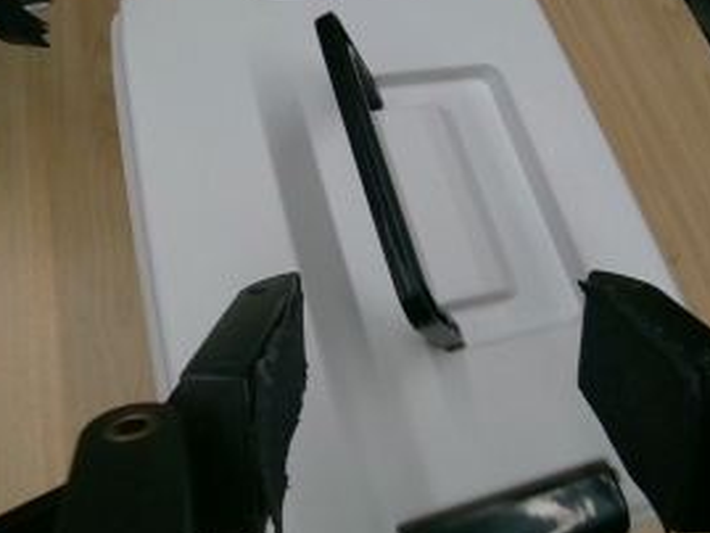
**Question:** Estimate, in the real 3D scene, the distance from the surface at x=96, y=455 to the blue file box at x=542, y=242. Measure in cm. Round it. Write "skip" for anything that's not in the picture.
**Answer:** skip

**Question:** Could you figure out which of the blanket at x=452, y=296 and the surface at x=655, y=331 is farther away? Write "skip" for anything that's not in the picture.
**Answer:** skip

**Question:** Which sits further from the lens, the surface at x=690, y=257 or the surface at x=328, y=85?
**Answer:** The surface at x=690, y=257

**Question:** Which object lies further away from the lens, the surface at x=471, y=439 or the surface at x=484, y=67?
**Answer:** The surface at x=484, y=67

